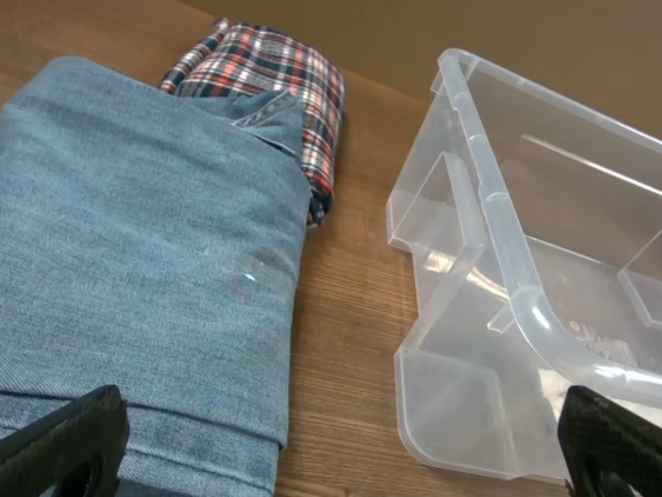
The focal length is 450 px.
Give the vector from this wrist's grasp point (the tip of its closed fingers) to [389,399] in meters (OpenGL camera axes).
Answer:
(0.033, -0.057, -0.173)

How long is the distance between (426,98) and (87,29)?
39.6cm

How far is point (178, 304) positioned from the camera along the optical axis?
0.217 metres

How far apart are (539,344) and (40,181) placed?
0.240 m

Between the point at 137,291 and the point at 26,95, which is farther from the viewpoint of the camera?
the point at 26,95

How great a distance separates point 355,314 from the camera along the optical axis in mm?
305

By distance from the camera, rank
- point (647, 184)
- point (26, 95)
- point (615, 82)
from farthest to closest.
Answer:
point (615, 82)
point (647, 184)
point (26, 95)

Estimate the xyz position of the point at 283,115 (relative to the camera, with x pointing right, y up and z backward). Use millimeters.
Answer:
(-34, 95, -320)

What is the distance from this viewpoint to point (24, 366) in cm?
17.7

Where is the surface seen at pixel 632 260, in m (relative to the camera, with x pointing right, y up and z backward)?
(0.320, -0.012, -0.460)

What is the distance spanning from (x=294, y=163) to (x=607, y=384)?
221 mm

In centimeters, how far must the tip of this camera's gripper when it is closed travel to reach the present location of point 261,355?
12.9

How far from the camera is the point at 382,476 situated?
0.236 metres

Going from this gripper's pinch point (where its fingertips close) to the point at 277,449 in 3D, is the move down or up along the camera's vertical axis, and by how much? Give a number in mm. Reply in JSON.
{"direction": "down", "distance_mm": 55}

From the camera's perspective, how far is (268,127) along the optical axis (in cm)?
30.8

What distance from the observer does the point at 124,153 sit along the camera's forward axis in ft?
0.842

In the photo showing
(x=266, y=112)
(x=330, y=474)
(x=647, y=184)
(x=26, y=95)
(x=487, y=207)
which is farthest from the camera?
(x=647, y=184)

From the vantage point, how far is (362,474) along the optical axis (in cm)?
23.3

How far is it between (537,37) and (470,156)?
1.333 ft

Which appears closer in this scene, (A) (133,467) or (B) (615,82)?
(A) (133,467)

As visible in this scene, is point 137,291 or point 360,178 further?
point 360,178

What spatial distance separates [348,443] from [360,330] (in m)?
0.076

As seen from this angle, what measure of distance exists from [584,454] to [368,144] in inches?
16.05

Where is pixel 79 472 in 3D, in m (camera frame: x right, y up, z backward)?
(-0.046, -0.041, -0.082)

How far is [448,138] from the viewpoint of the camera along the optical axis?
0.276 metres

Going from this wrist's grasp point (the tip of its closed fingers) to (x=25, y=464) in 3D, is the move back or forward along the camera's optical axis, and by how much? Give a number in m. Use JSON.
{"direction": "back", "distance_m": 0.027}

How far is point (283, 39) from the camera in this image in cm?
42.7
